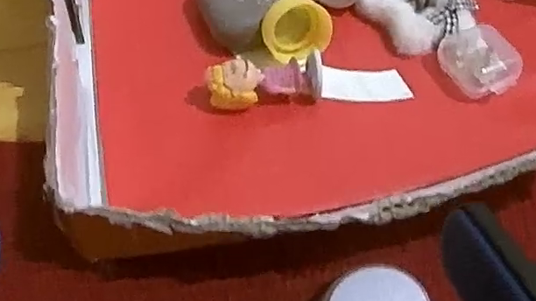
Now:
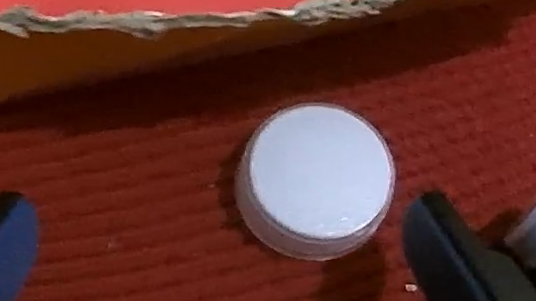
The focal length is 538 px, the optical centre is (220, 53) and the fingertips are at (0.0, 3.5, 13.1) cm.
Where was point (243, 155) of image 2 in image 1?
out of view
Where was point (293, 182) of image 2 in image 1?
out of view
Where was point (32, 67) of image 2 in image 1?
[164, 243]
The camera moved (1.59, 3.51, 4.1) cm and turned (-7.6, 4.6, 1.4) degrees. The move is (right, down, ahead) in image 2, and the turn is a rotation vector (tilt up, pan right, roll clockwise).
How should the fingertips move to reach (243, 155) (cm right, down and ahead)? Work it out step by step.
Same point in image 1: out of view, so can't triangulate
Estimated depth ≈ 13.5 cm
Right of the camera = (x - centre x) * depth / focal length = (243 - 220) * 13.5 / 538 = 0.6 cm
Down from the camera = (y - centre y) * depth / focal length = (155 - 53) * 13.5 / 538 = 2.6 cm
Offset = (right, down, depth) - fingertips = (0.6, 2.6, 13.5) - (0.0, 3.5, 13.1) = (0.6, -0.9, 0.4) cm
Between the fingers? maybe
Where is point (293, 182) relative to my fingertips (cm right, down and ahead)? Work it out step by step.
Same point in image 1: out of view, so can't triangulate
Estimated depth ≈ 12.5 cm
Right of the camera = (x - centre x) * depth / focal length = (293 - 220) * 12.5 / 538 = 1.7 cm
Down from the camera = (y - centre y) * depth / focal length = (182 - 53) * 12.5 / 538 = 3.0 cm
Offset = (right, down, depth) - fingertips = (1.7, 3.0, 12.5) - (0.0, 3.5, 13.1) = (1.7, -0.5, -0.6) cm
Between the fingers? yes
